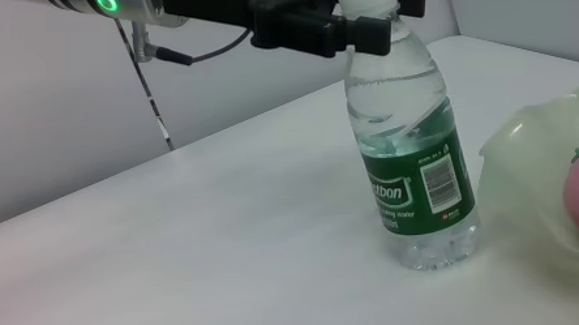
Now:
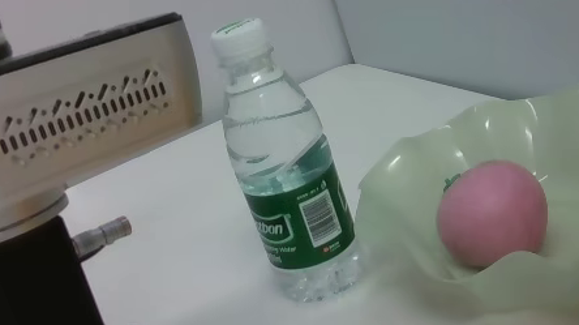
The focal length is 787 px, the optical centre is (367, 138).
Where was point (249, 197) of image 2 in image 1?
[367, 159]
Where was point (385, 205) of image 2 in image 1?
[507, 174]
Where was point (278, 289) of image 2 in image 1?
[392, 255]
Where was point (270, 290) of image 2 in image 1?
[384, 256]
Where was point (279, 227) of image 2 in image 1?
[398, 191]
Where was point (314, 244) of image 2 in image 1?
[434, 210]
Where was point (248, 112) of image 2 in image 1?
[372, 71]
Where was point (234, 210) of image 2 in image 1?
[340, 177]
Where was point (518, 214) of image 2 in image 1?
out of view
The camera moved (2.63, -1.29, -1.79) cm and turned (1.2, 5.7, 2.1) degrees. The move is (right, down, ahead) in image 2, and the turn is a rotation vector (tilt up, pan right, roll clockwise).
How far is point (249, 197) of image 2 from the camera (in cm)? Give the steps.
In image 1: (367, 159)
Lens distortion: small
Without the rotation = (367, 159) rotated by (-1.2, -5.7, -2.1) degrees = (290, 177)
Shift in x = 290 - 249 = 41 px
Pixels from centre = 290 - 367 = -77 px
Depth = (focal length × move right - pixels from centre × move ahead) / shift = (787 × 2.63 - (-77) × (-1.79)) / 41 = (2069.81 - 137.83) / 41 = 1931.98 / 41 = 47.1 cm
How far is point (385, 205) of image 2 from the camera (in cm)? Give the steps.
In image 1: (507, 174)
Lens distortion: small
Without the rotation = (507, 174) rotated by (-1.2, -5.7, -2.1) degrees = (429, 186)
Shift in x = 429 - 385 = 44 px
Pixels from centre = 429 - 367 = 62 px
Depth = (focal length × move right - pixels from centre × move ahead) / shift = (787 × 2.63 - 62 × (-1.79)) / 44 = (2069.81 - (-110.98)) / 44 = 2180.79 / 44 = 49.6 cm
